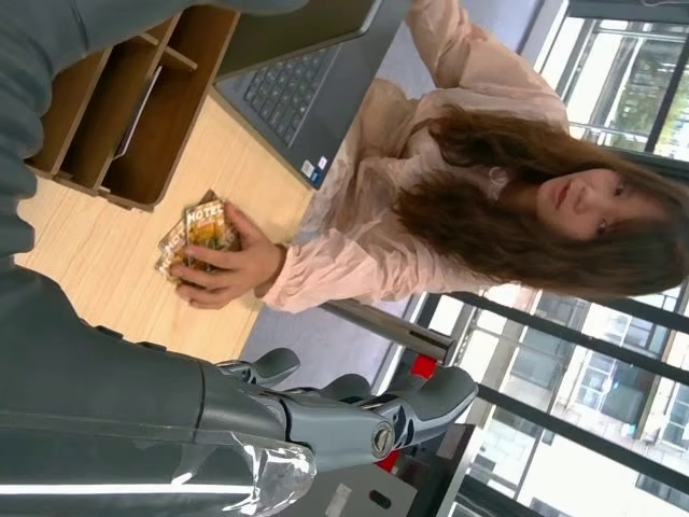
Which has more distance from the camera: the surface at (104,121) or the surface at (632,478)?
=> surface at (632,478)
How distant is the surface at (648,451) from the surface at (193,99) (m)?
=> 3.13
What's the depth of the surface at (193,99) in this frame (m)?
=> 0.31
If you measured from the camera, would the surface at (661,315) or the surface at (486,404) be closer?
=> surface at (661,315)
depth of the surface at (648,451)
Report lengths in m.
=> 2.56
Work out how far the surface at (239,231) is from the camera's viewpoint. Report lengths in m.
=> 0.56
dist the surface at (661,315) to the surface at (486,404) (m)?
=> 1.19
